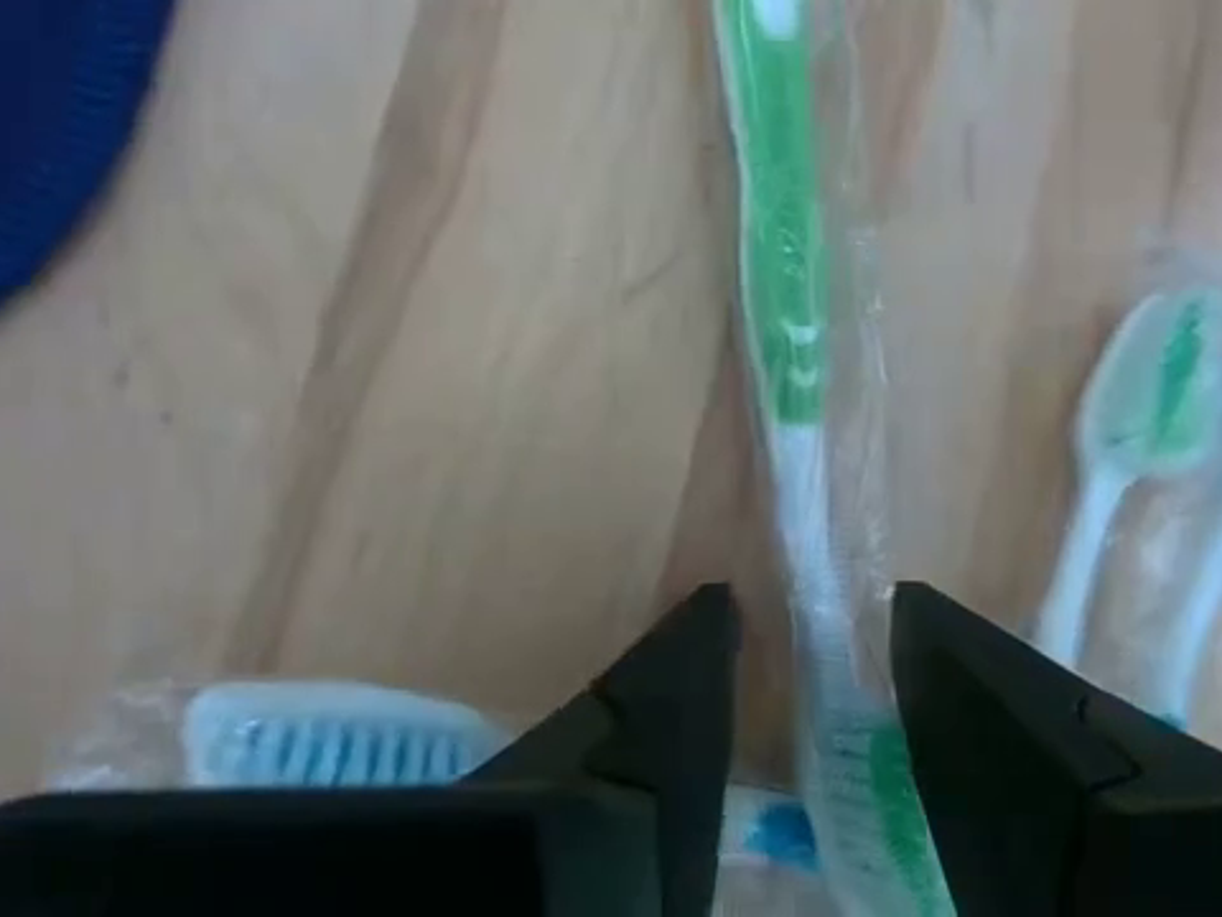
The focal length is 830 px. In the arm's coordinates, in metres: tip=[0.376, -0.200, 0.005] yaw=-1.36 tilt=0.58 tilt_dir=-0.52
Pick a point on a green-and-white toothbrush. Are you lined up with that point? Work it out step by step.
Green-and-white toothbrush: at (879, 857)
Spot straight below the gripper: (799, 609)
Offset right in the picture ≈ 0.010 m
Offset up in the picture ≈ -0.033 m
Picture right, in the arm's axes = (cos(yaw), sin(yaw)) = (cos(-1.36), sin(-1.36)) = (0.209, -0.978)
Picture up, in the arm's axes = (-sin(yaw), cos(yaw)) = (0.978, 0.209)
Move = offset right × picture right + offset up × picture up = 0.010 × (0.209, -0.978) + (-0.033) × (0.978, 0.209) = (-0.030, -0.017) m
Target = tip + move = (0.376, -0.200) + (-0.030, -0.017) = (0.346, -0.217) m
Distance to move = √((-0.030)² + (-0.017)²) = 0.034 m
Lined up (within 0.02 m)? 0.034 ≥ 0.02, so no
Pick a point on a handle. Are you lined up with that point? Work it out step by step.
Handle: at (1060, 599)
Spot straight below the gripper: (799, 609)
Offset right in the picture ≈ 0.045 m
Offset up in the picture ≈ 0.000 m
Picture right, in the arm's axes = (cos(yaw), sin(yaw)) = (cos(-1.36), sin(-1.36)) = (0.209, -0.978)
Picture up, in the arm's axes = (-sin(yaw), cos(yaw)) = (0.978, 0.209)
Move = offset right × picture right + offset up × picture up = 0.045 × (0.209, -0.978) + 0.000 × (0.978, 0.209) = (0.009, -0.044) m
Target = tip + move = (0.376, -0.200) + (0.009, -0.044) = (0.385, -0.244) m
Distance to move = √(0.009² + (-0.044)²) = 0.045 m
Lined up (within 0.02 m)? 0.045 ≥ 0.02, so no
